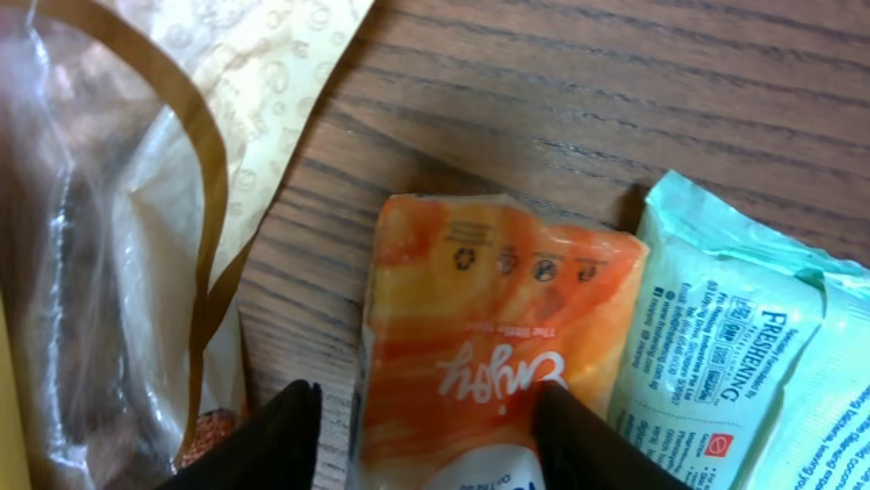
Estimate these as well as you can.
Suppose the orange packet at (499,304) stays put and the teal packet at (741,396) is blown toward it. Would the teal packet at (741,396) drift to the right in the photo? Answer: no
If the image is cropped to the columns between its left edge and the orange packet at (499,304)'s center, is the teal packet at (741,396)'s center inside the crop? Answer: no
